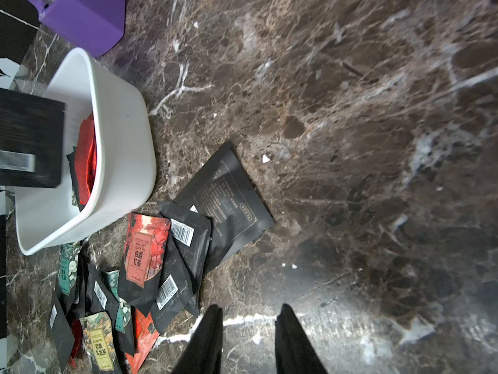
Prompt: How far must the jaws travel forward to reach the level of the black tea bag located at (218, 194)?
Response: About 102 millimetres

Prompt: I'm aiming for the white storage box located at (50, 222): left or right from here?
Response: Left

Prompt: i need the depth for the white storage box located at (50, 222)
Response: About 299 millimetres

Prompt: Give the two-axis move, ignoring depth, that centers the gripper on the black tea bag located at (218, 194).
Response: Left: 25 millimetres, up: 4 millimetres

